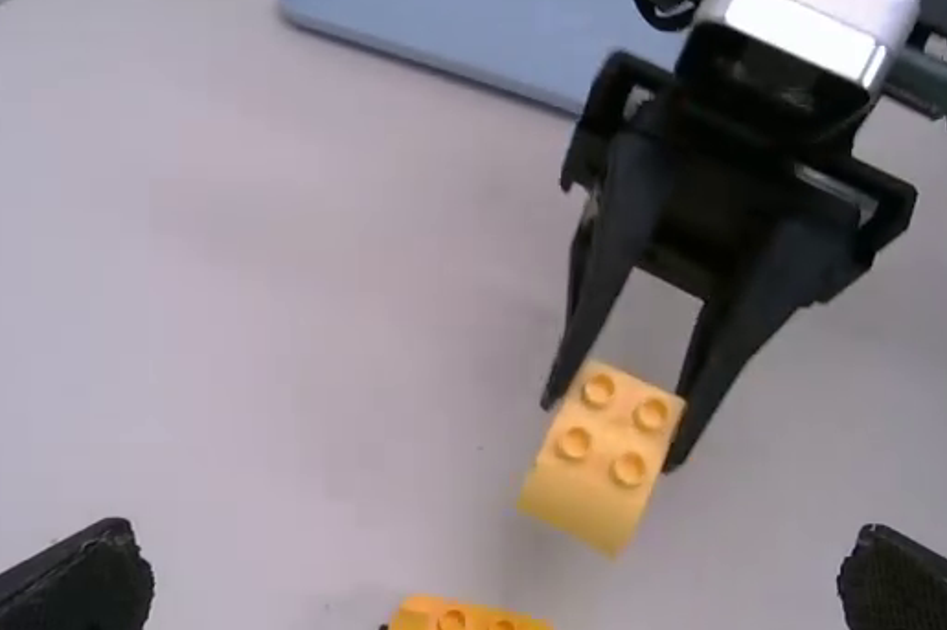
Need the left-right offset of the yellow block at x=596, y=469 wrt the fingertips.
Right 1.1 inches
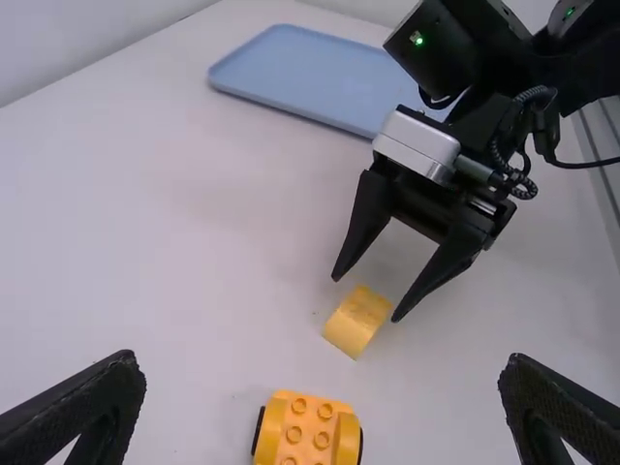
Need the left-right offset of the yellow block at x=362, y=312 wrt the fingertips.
Right 1.2 inches
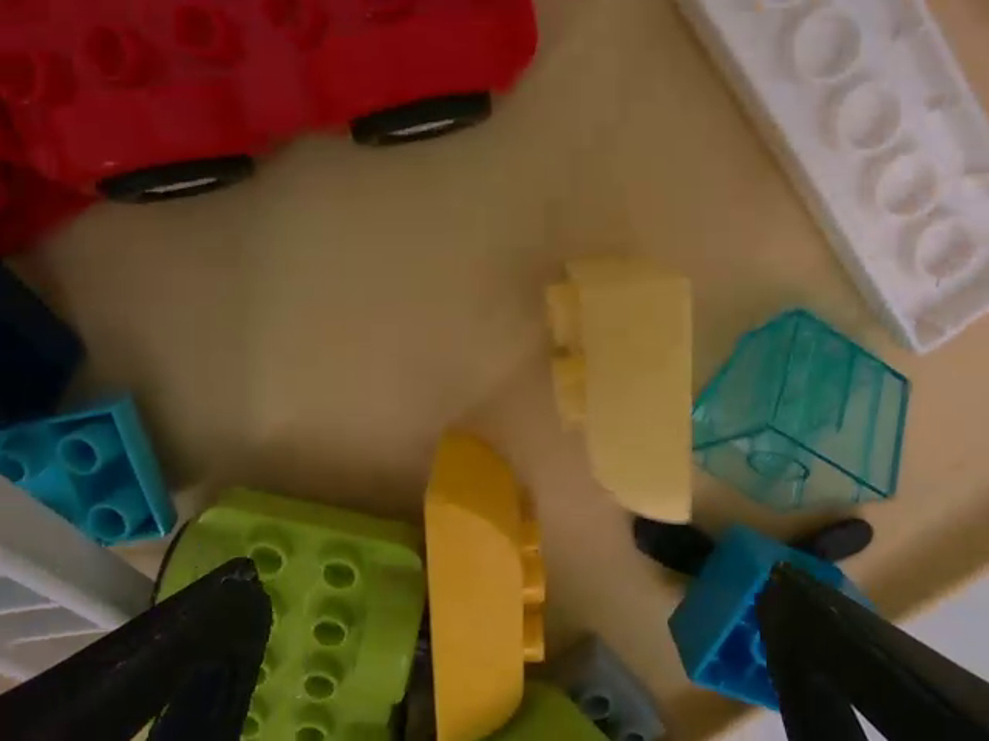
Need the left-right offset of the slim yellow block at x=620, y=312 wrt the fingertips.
Right 0.8 inches
